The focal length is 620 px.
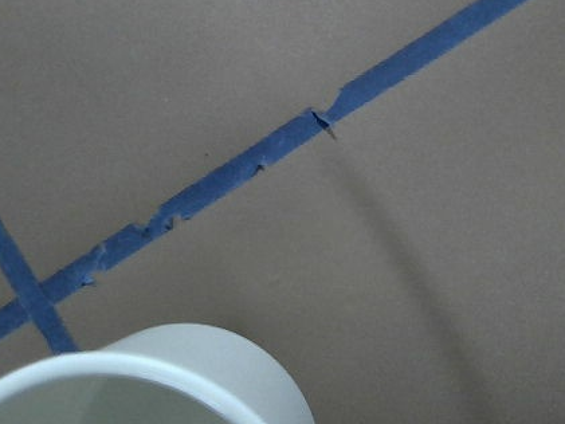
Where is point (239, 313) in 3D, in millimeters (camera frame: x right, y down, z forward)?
(-16, 36, 225)

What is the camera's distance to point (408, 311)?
0.223 m

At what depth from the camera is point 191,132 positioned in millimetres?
225

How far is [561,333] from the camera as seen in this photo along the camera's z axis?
221mm

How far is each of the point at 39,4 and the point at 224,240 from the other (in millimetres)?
113

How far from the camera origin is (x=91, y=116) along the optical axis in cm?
22.6

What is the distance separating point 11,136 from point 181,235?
0.074m

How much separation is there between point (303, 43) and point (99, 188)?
9.2 centimetres

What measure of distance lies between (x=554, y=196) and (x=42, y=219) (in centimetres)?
18.5

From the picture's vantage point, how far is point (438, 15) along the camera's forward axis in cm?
22.1

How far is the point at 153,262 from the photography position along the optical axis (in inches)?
8.90

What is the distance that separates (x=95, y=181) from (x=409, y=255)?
0.117m

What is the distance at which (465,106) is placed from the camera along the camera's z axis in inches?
8.71

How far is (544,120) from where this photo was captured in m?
0.220

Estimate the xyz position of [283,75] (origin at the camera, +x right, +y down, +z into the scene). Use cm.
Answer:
(0.0, -4.9, 22.3)

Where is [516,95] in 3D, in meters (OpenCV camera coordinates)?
(0.082, -0.041, 0.221)

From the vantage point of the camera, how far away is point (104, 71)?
0.741 ft

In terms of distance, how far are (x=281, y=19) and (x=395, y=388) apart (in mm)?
138
